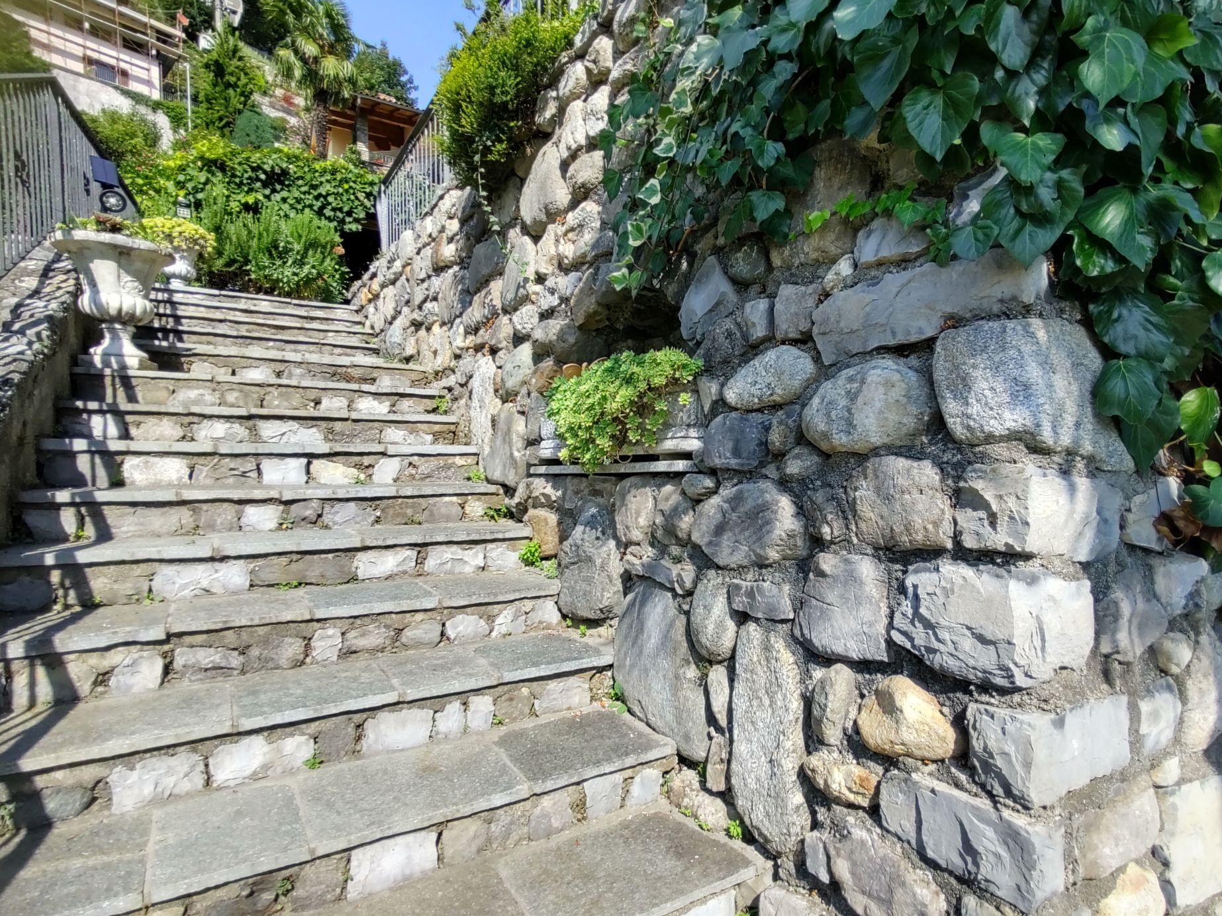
Which one is deeper in the image, the stone riser seen at 315,732 or the stone step seen at 241,509?
Answer: The stone step
Would you say the stone block seen at 925,304 is behind the white stone urn planter seen at 114,289, depth-wise, from the camera's view? Yes or no?
Answer: No
Please tell me the depth of the spot at pixel 190,740 as seen from the camera. Use meters.
Answer: 1.96 meters
Estimate the distance between the camera and the spot at pixel 868,467. Use meters.
Answer: 1.77 meters
